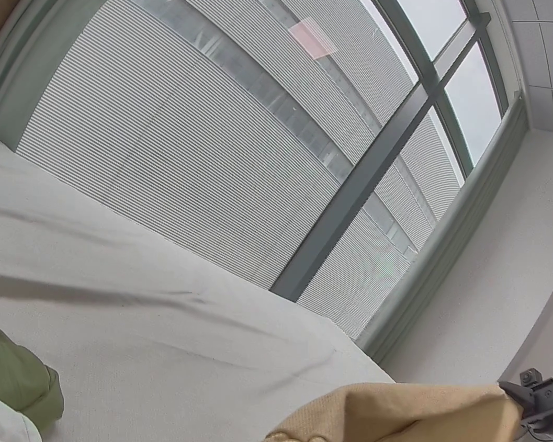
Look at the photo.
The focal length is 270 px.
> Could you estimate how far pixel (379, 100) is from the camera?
I'd estimate 145.9 centimeters.
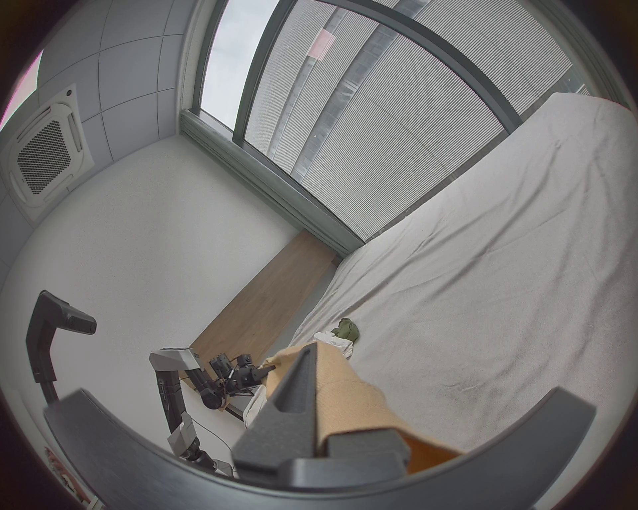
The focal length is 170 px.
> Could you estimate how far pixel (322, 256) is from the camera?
I'd estimate 151.0 centimeters.
